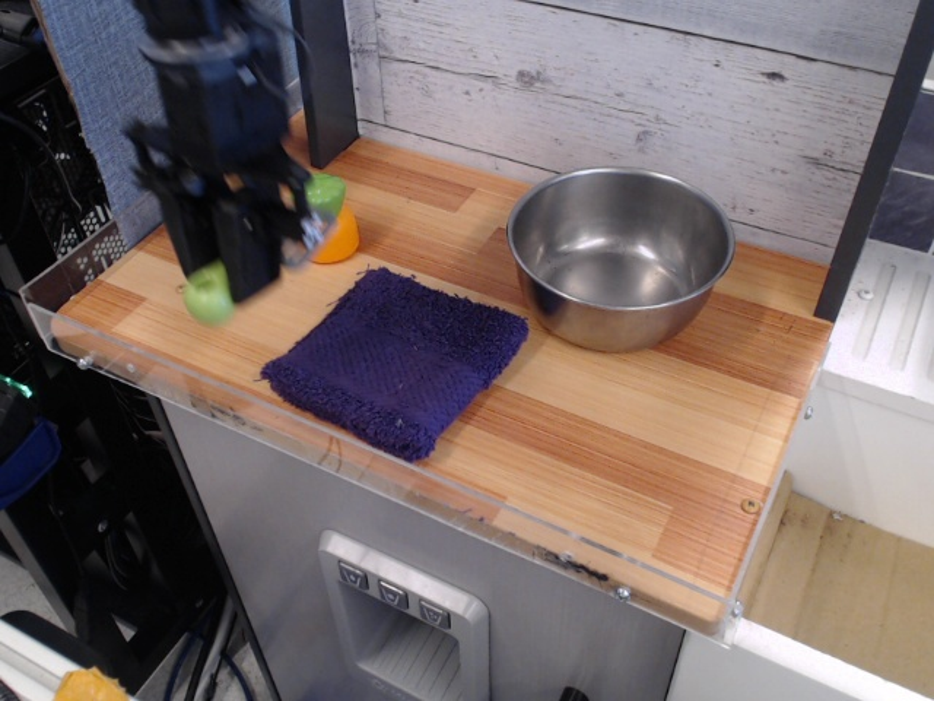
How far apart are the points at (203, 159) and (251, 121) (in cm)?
2.6
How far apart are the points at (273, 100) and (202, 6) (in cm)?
5.3
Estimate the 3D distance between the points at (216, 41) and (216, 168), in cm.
5.0
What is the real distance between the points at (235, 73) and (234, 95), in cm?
0.8
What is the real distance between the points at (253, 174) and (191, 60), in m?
0.047
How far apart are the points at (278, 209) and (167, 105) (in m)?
0.060
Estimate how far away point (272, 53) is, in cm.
36.6
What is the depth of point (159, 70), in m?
0.350
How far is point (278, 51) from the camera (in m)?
0.368
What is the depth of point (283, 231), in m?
0.366
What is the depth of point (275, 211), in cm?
36.4
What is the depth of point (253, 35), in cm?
35.7
